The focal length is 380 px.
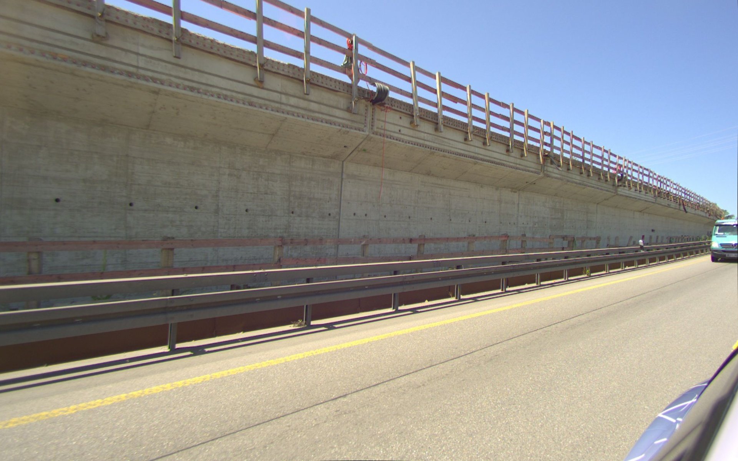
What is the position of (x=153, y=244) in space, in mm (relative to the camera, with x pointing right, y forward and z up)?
(-3497, 6352, -303)

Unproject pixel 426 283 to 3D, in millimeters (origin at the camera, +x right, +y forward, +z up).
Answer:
(1228, 7459, -1081)

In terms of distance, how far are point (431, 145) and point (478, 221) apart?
15.6 feet

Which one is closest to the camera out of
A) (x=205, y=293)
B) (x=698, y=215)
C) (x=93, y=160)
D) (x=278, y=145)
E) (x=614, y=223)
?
(x=93, y=160)

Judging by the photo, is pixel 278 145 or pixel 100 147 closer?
pixel 100 147

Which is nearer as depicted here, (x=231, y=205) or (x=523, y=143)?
(x=231, y=205)

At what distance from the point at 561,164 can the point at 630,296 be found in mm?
10130

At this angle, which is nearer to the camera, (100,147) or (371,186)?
(100,147)

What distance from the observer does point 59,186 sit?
6.70 meters

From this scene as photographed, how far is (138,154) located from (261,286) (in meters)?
3.45

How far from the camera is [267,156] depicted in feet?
30.3

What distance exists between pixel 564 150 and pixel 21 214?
18.7 m

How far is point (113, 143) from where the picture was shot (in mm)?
7196

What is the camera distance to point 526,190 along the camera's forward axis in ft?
57.6

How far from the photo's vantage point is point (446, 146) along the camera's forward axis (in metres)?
12.1

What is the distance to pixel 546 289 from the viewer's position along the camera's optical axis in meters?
10.1

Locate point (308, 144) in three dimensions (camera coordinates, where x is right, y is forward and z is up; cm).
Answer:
(-140, 952, 196)

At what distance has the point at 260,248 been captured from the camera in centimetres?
915

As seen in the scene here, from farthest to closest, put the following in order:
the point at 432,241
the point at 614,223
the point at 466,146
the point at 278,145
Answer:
the point at 614,223, the point at 466,146, the point at 432,241, the point at 278,145

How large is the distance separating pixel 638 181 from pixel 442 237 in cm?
2192

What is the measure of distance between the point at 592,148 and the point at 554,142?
16.2 ft

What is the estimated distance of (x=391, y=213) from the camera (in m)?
11.9

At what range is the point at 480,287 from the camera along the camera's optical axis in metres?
10.5
